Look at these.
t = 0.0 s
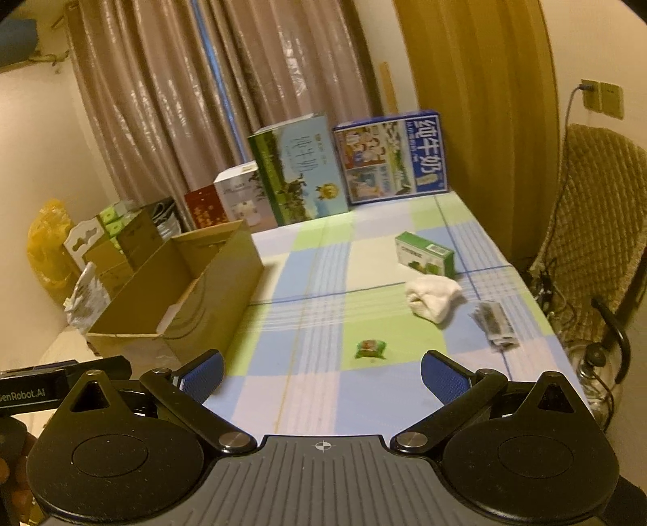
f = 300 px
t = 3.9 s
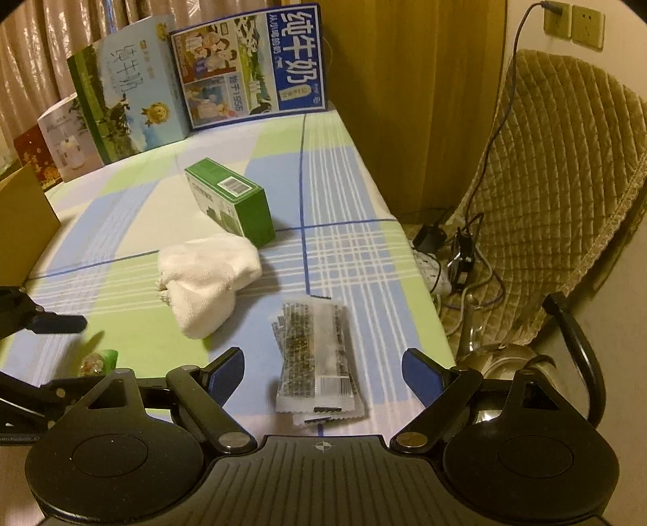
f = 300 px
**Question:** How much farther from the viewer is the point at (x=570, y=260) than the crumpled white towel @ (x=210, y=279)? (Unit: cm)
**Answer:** 21.3 cm

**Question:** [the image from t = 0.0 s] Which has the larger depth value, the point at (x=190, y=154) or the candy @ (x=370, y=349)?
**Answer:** the point at (x=190, y=154)

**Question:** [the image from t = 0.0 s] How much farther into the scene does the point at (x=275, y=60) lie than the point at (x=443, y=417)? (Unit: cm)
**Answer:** 123.9 cm

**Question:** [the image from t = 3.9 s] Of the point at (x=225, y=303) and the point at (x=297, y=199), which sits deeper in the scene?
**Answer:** the point at (x=297, y=199)

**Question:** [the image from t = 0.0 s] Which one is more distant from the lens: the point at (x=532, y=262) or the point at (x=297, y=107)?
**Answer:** the point at (x=297, y=107)

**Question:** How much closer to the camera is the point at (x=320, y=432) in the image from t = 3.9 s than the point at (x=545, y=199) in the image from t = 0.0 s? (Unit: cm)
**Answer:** 68.7 cm

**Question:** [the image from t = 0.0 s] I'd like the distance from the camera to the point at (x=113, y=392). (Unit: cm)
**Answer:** 6.4 cm

